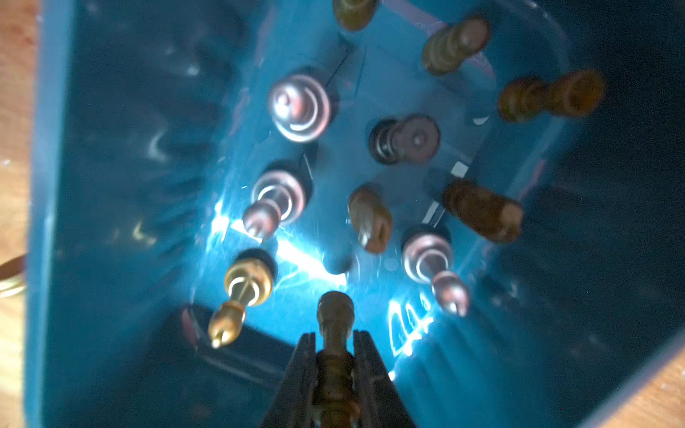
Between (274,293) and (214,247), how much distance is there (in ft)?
0.132

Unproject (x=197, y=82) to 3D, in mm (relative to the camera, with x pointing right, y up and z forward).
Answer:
(-48, 41, 83)

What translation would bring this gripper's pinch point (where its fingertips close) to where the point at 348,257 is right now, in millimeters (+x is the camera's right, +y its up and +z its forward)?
(7, 26, 36)

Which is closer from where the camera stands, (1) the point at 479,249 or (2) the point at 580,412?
(2) the point at 580,412

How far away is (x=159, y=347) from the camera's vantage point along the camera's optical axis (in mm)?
125

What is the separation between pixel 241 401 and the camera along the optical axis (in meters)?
0.138

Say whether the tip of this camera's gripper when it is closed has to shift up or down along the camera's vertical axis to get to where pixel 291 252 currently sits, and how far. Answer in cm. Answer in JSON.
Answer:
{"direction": "up", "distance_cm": 2.8}

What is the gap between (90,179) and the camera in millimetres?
63

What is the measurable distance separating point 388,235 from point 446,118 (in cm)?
6.0

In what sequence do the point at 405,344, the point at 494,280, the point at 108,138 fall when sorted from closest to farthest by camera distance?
1. the point at 108,138
2. the point at 494,280
3. the point at 405,344

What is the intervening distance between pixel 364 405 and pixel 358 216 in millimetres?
59

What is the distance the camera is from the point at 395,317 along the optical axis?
142 mm

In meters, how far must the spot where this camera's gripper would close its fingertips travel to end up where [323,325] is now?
0.009

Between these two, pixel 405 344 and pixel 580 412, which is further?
pixel 405 344

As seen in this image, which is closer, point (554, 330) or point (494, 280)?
point (554, 330)

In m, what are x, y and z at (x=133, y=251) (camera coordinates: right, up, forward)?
(-0.074, -0.015, 0.088)

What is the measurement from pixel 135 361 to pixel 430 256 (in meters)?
0.144

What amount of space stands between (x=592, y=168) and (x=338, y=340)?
11.8 cm

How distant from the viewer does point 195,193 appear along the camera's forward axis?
110 mm

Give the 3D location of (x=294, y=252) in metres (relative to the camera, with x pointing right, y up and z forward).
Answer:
(-0.022, -0.022, 0.131)

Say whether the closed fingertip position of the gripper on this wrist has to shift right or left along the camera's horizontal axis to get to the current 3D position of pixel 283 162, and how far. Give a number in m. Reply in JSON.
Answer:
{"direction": "left", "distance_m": 0.026}

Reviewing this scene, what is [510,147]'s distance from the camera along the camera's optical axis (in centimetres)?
11.2

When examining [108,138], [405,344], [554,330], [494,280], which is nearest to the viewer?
[108,138]

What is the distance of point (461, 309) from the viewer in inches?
3.64

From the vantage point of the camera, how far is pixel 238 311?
105 mm

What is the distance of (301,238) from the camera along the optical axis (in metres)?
0.128

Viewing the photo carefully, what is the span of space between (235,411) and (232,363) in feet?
0.075
